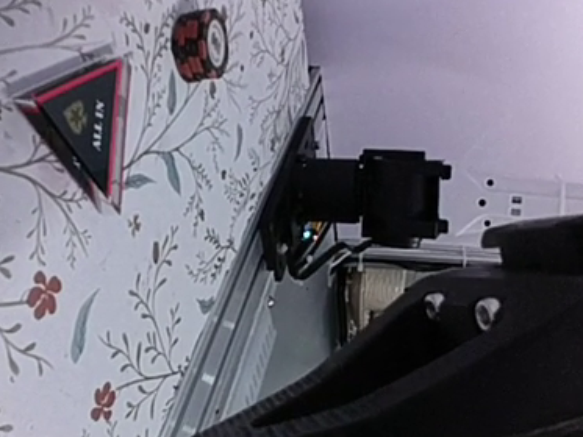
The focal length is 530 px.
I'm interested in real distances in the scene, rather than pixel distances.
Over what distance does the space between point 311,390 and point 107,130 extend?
0.14 meters

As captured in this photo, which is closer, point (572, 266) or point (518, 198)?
point (572, 266)

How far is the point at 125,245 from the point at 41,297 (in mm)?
60

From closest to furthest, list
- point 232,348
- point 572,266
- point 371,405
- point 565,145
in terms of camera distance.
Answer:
point 371,405 → point 572,266 → point 232,348 → point 565,145

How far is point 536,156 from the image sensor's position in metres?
0.68

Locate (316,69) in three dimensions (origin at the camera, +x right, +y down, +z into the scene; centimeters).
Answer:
(3.1, -18.7, 65.0)

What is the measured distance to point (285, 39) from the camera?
48.8cm

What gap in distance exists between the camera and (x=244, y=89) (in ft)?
1.25

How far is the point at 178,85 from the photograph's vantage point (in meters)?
0.27

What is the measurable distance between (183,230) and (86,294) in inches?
3.71

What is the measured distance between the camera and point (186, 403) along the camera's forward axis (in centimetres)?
29.0

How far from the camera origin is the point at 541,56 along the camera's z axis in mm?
592

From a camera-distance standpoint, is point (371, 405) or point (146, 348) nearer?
point (371, 405)

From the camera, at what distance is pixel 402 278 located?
83.8 cm

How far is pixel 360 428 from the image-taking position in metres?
0.08

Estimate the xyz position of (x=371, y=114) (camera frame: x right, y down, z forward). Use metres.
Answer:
(0.104, -0.136, 0.682)

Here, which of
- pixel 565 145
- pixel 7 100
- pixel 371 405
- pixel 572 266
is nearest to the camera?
pixel 371 405

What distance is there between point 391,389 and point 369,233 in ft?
1.29

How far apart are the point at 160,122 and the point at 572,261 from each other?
20.3 cm

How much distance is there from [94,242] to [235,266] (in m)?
0.17

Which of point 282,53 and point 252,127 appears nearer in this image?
point 252,127

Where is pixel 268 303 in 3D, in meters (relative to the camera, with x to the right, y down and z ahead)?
(-0.020, 0.072, 0.444)

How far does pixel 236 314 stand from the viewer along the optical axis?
0.38 m
